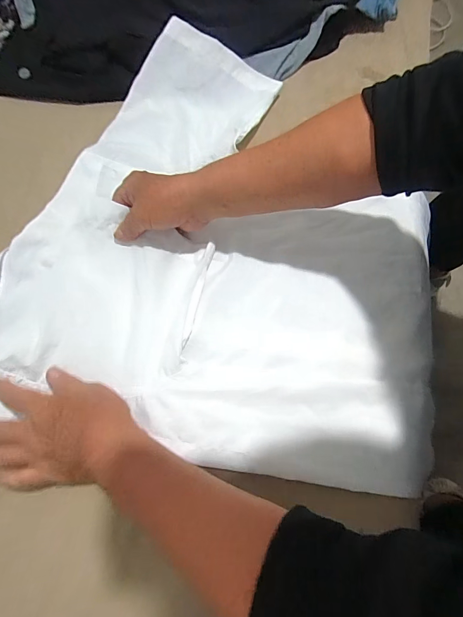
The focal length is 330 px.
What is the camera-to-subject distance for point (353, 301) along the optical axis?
0.41m

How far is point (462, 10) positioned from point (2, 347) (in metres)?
1.52

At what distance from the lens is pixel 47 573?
0.36m

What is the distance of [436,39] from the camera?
1016mm

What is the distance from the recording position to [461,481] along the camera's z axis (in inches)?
25.50

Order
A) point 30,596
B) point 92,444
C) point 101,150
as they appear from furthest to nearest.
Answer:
point 101,150 > point 30,596 > point 92,444

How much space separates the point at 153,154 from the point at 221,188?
0.670 ft

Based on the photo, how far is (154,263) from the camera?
43.6cm

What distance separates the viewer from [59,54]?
54.0 centimetres

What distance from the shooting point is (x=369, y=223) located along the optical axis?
44.3cm

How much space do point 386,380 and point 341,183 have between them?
0.752ft

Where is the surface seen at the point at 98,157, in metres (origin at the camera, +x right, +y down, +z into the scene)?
(-0.186, -0.212, 0.505)

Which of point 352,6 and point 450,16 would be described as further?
point 450,16

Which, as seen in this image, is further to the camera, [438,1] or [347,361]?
[438,1]

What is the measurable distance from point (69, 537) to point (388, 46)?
33.78 inches

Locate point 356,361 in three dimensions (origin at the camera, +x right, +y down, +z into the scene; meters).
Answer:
(0.155, 0.068, 0.381)

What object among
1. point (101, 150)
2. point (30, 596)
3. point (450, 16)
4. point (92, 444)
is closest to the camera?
point (92, 444)

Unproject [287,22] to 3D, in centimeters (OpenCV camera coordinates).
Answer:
(9.2, -43.7, 52.5)

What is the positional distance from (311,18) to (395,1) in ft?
0.54

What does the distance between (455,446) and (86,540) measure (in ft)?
2.46

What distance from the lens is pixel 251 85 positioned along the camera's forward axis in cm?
52.4

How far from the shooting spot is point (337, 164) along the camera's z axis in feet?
1.00
